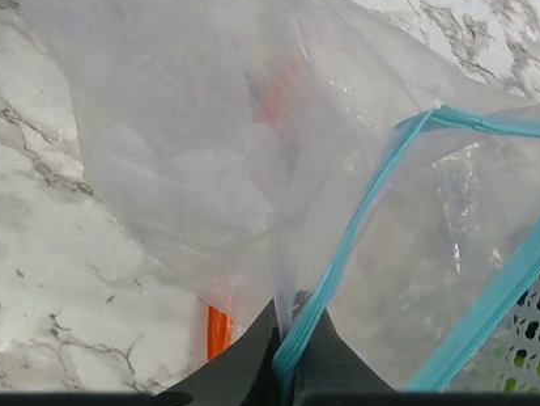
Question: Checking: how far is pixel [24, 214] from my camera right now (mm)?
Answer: 331

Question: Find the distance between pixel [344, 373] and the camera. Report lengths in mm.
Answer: 83

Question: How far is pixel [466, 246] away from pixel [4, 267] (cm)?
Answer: 34.0

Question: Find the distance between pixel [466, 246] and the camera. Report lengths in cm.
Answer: 41.7

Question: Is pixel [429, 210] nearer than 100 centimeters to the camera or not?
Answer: yes

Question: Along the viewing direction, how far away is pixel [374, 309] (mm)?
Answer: 401

